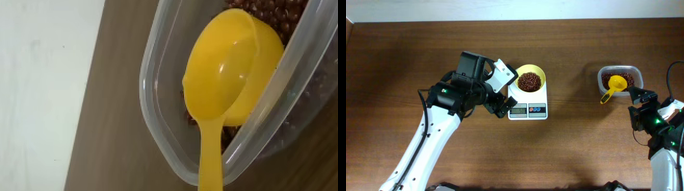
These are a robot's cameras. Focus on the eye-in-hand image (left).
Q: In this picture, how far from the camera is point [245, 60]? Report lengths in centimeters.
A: 21.2 cm.
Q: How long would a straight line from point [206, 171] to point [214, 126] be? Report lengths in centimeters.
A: 2.6 cm.
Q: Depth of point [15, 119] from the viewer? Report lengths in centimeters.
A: 58.3 cm.
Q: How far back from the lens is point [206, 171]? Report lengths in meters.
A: 0.185 m.
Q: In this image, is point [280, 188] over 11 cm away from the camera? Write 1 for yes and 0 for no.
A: 1
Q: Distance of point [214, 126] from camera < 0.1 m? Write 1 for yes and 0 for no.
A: 0
